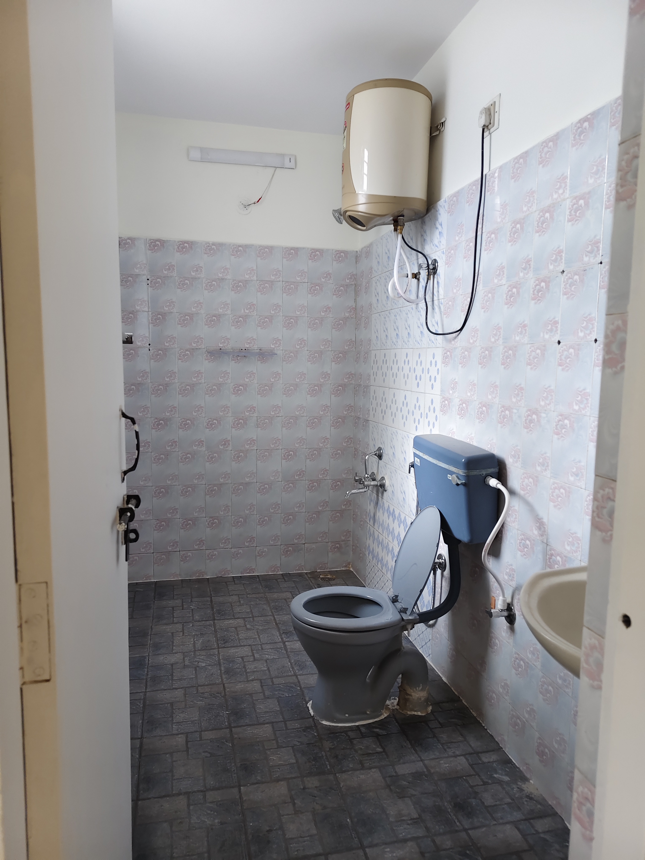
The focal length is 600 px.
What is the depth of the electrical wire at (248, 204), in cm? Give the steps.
Edge pixels: (238, 209), (275, 172)
Real size ≈ 30.0 cm
Size in the image = √((275 - 238)² + (209 - 172)²) = 52 px
Distance from the camera = focal length × real size / size in the image = 600 × 30.0 / 52 = 346.2 cm
